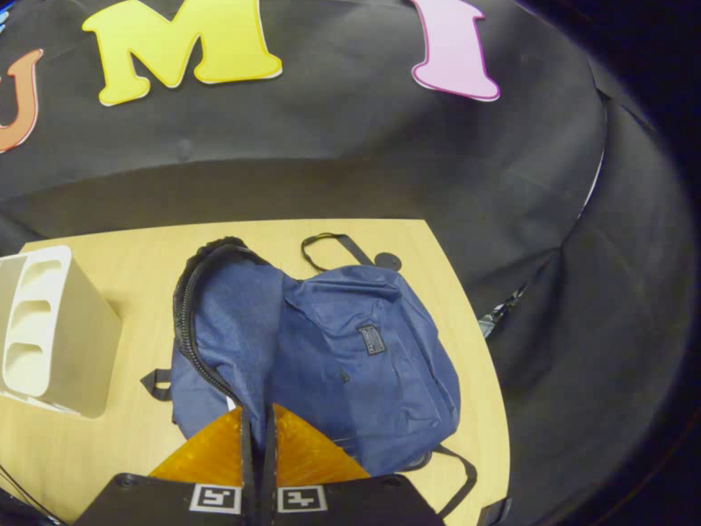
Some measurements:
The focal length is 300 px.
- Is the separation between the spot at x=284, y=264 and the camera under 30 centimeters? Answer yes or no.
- no
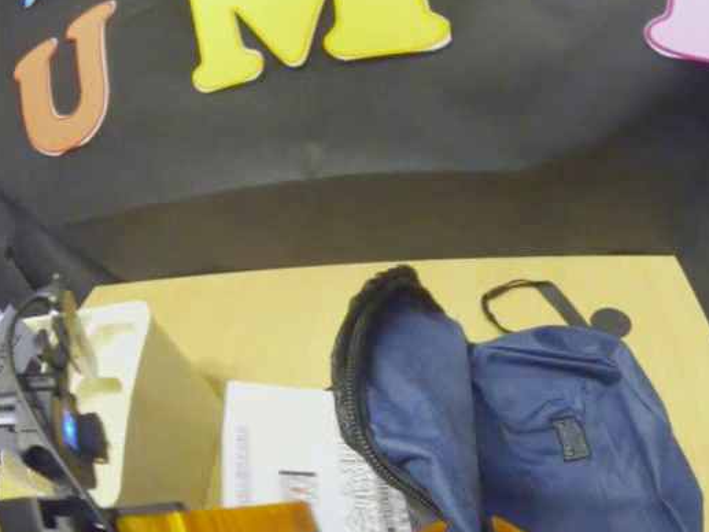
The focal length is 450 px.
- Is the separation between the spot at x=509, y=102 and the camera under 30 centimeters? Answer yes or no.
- no
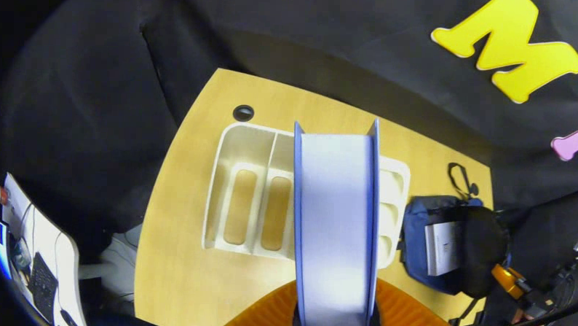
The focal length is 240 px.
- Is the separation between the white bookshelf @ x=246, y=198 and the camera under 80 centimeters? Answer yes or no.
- yes
